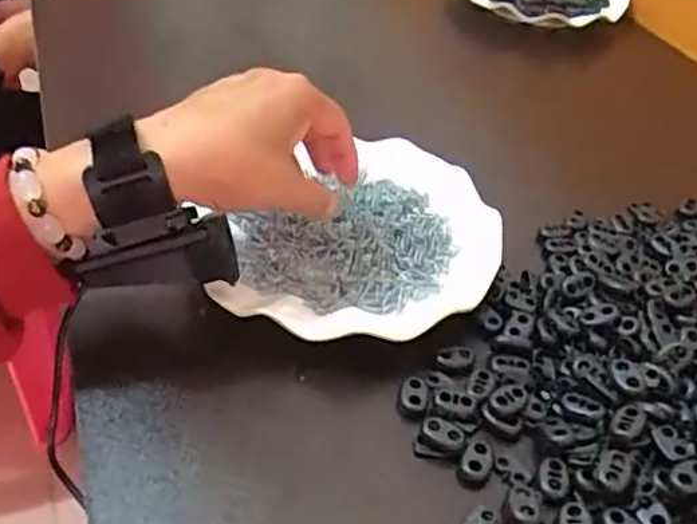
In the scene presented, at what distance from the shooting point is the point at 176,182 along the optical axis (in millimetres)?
335

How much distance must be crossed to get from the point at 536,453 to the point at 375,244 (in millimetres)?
146

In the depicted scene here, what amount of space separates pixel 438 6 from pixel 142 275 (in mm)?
487

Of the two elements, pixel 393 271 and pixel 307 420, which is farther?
pixel 393 271

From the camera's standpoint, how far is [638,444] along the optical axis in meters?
0.34

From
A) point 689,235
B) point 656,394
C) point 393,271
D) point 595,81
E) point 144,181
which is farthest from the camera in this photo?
point 595,81

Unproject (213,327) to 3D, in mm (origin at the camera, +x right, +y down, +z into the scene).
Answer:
(-70, 34, 385)

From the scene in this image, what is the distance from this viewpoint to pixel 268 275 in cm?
41.1

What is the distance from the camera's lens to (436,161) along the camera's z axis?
47.8 cm

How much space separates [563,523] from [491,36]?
0.54 m

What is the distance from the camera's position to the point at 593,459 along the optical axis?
33.9cm

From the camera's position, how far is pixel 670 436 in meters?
0.34

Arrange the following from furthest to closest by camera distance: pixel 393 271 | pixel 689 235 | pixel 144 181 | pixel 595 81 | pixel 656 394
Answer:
1. pixel 595 81
2. pixel 689 235
3. pixel 393 271
4. pixel 656 394
5. pixel 144 181

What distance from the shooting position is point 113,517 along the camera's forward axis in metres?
0.31

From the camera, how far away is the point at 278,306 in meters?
0.38

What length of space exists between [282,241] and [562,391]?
17.5 centimetres

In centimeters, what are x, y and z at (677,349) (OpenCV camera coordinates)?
(16.4, 4.3, 37.5)

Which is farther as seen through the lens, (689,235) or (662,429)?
(689,235)

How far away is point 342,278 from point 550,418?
13.2cm

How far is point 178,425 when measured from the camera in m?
0.35

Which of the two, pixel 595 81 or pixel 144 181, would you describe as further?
pixel 595 81

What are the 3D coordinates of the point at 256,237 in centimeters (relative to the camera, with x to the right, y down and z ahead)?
(-5.4, -1.4, 43.3)

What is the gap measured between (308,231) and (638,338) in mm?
190
